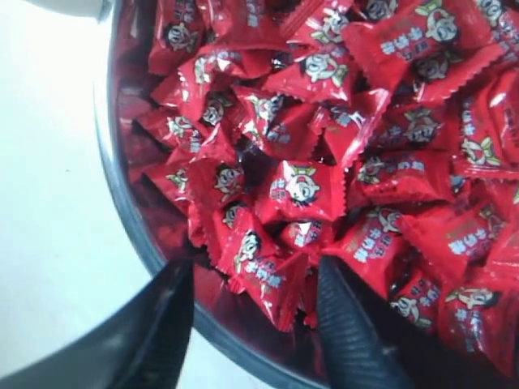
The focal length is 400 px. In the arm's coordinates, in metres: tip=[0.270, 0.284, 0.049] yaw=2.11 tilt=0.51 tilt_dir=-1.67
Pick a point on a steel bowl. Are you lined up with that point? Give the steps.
Steel bowl: pixel (122, 195)
Where the gripper would land: (292, 256)
Gap right in the picture ~ -0.071 m
Gap up in the picture ~ 0.020 m
Picture right, in the arm's axes = (cos(yaw), sin(yaw)) = (cos(2.11), sin(2.11)) = (-0.513, 0.858)
Picture up, in the arm's axes = (-sin(yaw), cos(yaw)) = (-0.858, -0.513)
Move = gap right * picture right + gap up * picture up = -0.071 * (-0.513, 0.858) + 0.020 * (-0.858, -0.513) = (0.019, -0.071) m
New position = tip + move = (0.270, 0.284) + (0.019, -0.071) = (0.289, 0.213) m
Distance to move = sqrt(0.019**2 + (-0.071)**2) = 0.073 m
Lined up (within 0.02 m)? 0.073 >= 0.02, so no
